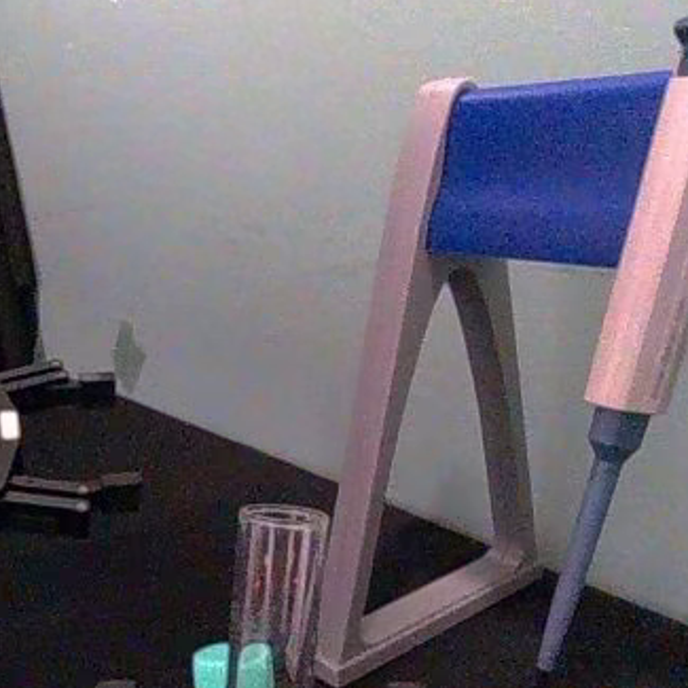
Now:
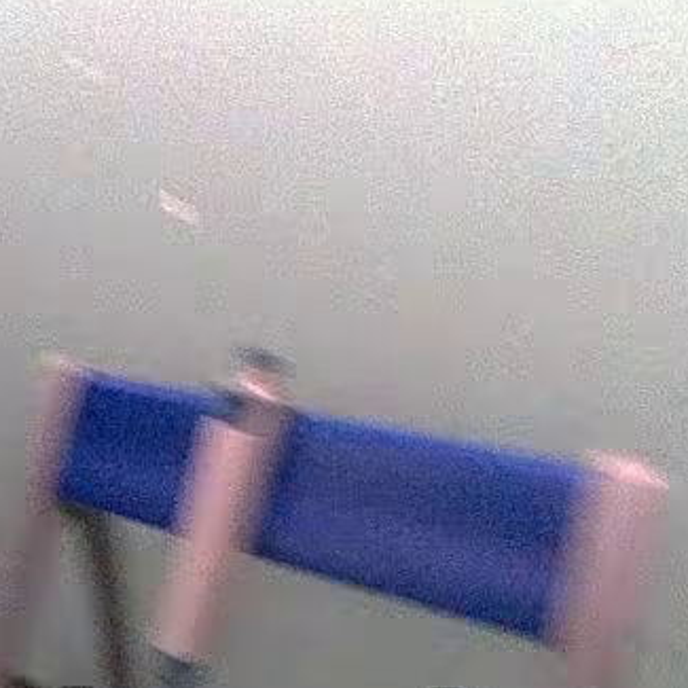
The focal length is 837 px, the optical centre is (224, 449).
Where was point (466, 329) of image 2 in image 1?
out of view
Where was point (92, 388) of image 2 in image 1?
[470, 106]
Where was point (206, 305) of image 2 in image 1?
[621, 8]
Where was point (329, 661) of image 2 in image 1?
out of view
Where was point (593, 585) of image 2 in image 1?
out of view
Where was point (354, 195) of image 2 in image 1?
out of view
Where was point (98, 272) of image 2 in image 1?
[472, 4]
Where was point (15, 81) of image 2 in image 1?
out of view
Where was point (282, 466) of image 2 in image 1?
out of view
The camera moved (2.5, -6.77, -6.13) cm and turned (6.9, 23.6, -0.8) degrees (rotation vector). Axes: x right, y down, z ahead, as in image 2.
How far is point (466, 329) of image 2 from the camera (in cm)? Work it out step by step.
In image 1: out of view, so can't triangulate
Depth ≈ 44.0 cm
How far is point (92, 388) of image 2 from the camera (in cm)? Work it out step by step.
In image 1: (470, 106)
Lens distortion: small
Corrected for the turn = (470, 106) rotated by (-6.9, -23.6, 0.8) degrees = (119, 230)
Disparity in y = 230 − 388 = -158 px
Pixels from centre = 230 − 449 = -219 px
Depth = (focal length × move down − pixels from centre × move ahead) / disparity = (837 × (-6.77) − (-219) × (-6.13)) / (-158) = (-5666.49 − 1342.47) / (-158) = -7008.96 / (-158) = 44.4 cm
